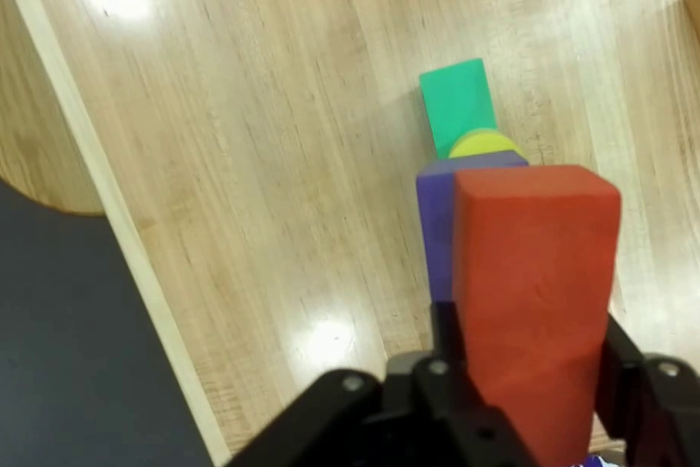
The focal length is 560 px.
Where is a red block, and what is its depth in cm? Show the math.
Pixel: (535, 213)
Edges: (458, 313), (607, 318)
Apparent size = √((607 - 458)² + (318 - 313)²) = 149 px
Real size ≈ 3.6 cm
Depth = focal length × real size / apparent size = 560 × 3.6 / 149 = 13.5 cm
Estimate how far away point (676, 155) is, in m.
0.39
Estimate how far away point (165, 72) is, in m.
0.40
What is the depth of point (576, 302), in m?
0.14
